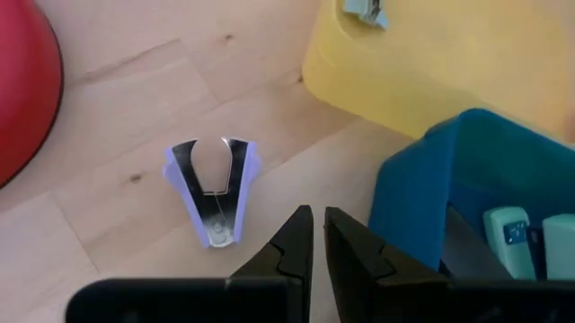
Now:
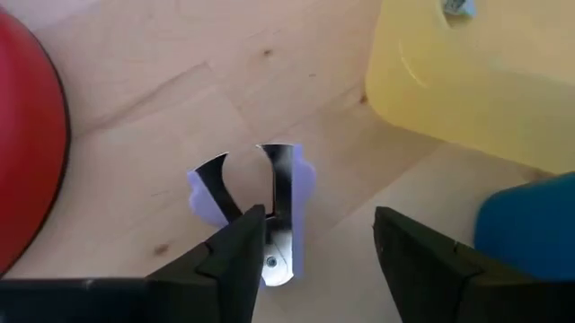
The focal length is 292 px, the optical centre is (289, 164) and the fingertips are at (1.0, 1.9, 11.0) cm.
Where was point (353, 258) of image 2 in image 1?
[280, 206]
